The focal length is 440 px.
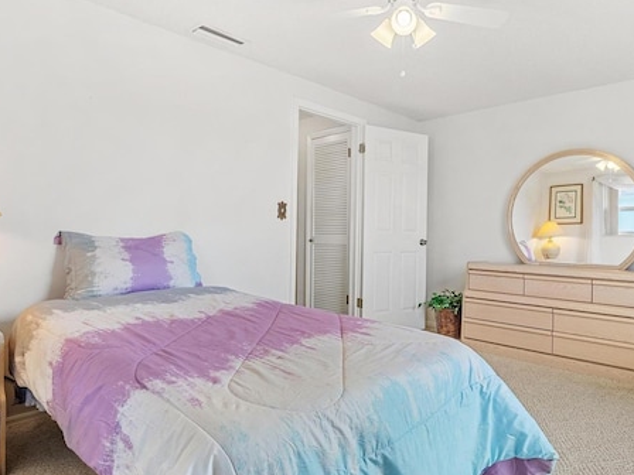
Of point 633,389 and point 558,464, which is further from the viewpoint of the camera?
point 633,389

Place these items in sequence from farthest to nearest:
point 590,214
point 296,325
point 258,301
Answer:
point 590,214 → point 258,301 → point 296,325

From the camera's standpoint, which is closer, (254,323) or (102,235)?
(254,323)

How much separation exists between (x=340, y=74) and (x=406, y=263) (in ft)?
6.45

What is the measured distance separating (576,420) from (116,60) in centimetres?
336

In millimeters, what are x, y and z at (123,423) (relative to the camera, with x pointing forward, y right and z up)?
(1177, -471, -461)

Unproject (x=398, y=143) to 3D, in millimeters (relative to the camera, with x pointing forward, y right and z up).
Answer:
(4326, 830, 948)

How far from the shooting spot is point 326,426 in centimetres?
103

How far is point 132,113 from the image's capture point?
9.20 feet

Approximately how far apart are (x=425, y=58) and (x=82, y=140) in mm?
2266

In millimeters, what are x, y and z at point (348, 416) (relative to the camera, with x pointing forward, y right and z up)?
(1077, 82, -432)

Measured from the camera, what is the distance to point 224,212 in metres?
3.22

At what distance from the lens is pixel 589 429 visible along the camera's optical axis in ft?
7.24

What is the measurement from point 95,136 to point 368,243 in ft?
7.77

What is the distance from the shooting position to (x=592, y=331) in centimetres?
309

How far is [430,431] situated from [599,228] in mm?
2996

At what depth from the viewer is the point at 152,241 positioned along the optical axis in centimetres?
269

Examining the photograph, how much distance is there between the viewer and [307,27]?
2.72m

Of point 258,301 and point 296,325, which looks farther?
point 258,301

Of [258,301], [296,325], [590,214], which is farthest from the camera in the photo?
[590,214]

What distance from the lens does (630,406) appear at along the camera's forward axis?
247 centimetres

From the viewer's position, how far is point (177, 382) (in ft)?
3.93

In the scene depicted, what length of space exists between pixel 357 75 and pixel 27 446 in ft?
10.1
